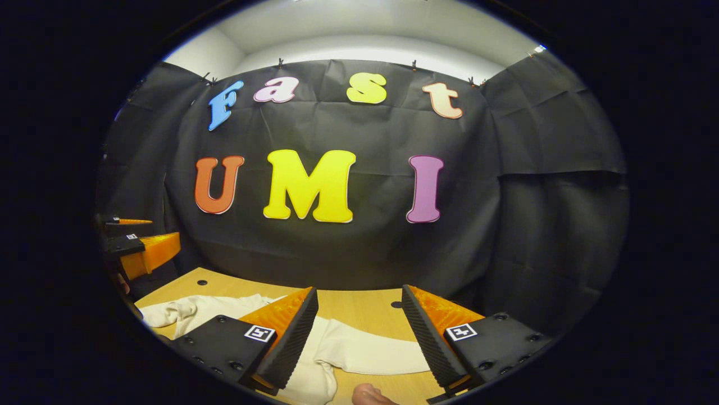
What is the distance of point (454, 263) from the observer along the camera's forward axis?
743 mm

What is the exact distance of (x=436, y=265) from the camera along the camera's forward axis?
0.77 metres

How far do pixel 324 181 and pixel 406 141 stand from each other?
1.361 feet

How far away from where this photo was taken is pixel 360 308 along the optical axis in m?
0.60

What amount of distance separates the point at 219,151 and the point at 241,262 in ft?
2.00

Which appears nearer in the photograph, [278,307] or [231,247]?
[278,307]

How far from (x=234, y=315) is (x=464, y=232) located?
1.03m

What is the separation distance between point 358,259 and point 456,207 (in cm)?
52.8

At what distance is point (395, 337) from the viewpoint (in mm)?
417

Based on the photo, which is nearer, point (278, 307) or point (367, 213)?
point (278, 307)

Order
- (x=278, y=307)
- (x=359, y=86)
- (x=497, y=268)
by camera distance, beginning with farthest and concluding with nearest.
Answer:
(x=359, y=86) > (x=497, y=268) > (x=278, y=307)

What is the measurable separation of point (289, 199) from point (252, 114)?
529 millimetres

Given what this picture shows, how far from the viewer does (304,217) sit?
0.70 metres

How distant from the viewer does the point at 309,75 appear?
698 mm

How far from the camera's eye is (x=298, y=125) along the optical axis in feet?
2.26

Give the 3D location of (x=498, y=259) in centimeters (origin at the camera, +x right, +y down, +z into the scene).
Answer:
(66.0, 28.5, 63.6)

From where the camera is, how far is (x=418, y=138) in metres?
0.74

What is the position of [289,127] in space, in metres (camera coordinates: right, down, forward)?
(-0.319, -0.402, 0.681)

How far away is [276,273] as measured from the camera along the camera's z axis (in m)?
0.70

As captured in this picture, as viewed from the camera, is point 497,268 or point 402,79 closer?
point 497,268

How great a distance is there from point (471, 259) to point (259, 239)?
0.99 m

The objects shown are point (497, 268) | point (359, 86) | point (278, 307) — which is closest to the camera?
point (278, 307)

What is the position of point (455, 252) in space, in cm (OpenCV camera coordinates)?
(45.1, 24.7, 74.8)
